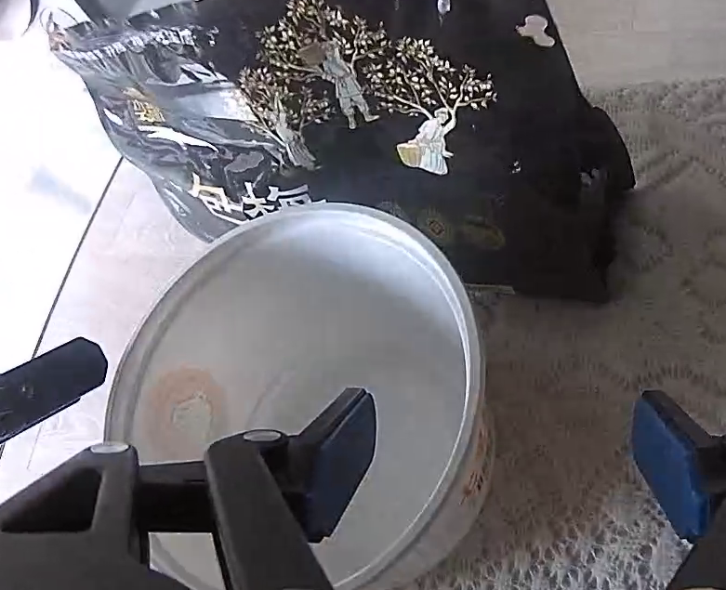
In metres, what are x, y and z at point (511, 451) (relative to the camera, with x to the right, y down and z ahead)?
(0.057, 0.062, 0.266)

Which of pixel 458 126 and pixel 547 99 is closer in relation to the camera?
pixel 547 99

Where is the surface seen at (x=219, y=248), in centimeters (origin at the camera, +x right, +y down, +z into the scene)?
(-5.8, -1.8, 27.3)

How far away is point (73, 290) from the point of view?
113.8 centimetres

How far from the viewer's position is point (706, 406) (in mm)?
237

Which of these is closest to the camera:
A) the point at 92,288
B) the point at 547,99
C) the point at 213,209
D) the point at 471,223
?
the point at 547,99

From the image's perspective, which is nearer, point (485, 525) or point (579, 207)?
point (579, 207)

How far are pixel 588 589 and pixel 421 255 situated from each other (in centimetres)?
13.6

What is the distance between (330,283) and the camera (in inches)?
10.97

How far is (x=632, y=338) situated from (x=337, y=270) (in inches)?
4.76

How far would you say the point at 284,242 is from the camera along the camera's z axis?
10.73 inches

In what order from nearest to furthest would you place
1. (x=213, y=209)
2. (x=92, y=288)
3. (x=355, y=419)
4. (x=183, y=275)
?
(x=355, y=419) → (x=183, y=275) → (x=213, y=209) → (x=92, y=288)

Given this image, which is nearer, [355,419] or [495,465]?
[355,419]

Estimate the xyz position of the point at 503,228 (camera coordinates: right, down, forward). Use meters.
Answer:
(0.050, -0.024, 0.244)

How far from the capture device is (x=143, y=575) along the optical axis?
0.208ft

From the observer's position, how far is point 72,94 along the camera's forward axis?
1.61 meters

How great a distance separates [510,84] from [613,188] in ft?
0.30

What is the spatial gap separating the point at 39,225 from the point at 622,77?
1.19 meters

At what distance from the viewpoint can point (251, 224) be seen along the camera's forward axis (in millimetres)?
272

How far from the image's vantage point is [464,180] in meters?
0.24

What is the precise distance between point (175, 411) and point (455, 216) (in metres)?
0.13

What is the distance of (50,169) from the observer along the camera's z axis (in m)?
1.47

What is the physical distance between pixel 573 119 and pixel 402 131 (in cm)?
6.2
